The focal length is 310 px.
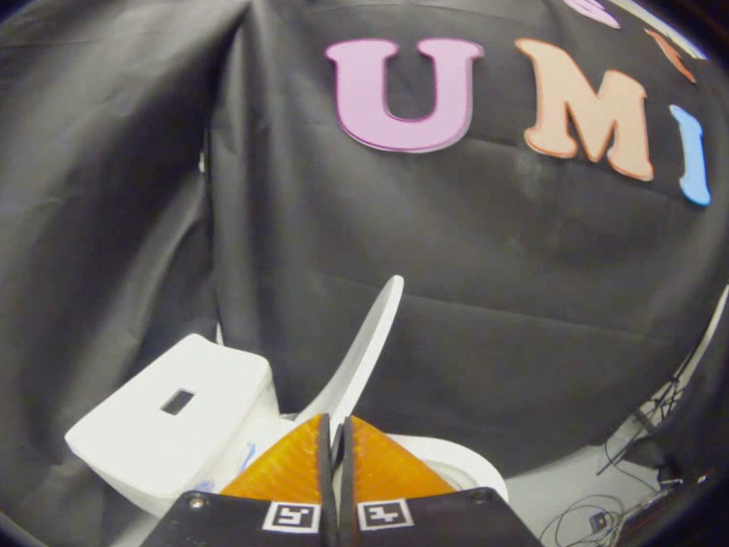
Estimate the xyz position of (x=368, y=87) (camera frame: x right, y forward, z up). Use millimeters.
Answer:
(16, 535, 441)

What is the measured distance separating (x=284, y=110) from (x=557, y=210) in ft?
2.08

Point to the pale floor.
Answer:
[557, 488]

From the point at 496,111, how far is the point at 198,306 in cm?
80.8

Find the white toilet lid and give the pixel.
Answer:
(365, 351)

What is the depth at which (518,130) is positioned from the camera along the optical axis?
50.7 centimetres

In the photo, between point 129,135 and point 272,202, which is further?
point 272,202

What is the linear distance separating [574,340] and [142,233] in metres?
0.98

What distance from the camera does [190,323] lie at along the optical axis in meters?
0.62

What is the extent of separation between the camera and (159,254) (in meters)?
0.53

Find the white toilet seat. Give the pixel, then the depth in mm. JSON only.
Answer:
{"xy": [465, 465], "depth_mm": 481}

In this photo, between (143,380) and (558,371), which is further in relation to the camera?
(558,371)

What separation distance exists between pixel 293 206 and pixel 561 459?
3.987ft

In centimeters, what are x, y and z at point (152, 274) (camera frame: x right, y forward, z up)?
(-41.8, 51.5, 0.1)

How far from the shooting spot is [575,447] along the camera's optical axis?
673mm

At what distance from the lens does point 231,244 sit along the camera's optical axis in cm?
64.1

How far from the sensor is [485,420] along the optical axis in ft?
2.25

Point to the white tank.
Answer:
(179, 425)

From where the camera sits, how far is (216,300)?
0.69m

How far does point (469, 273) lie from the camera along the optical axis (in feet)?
2.00
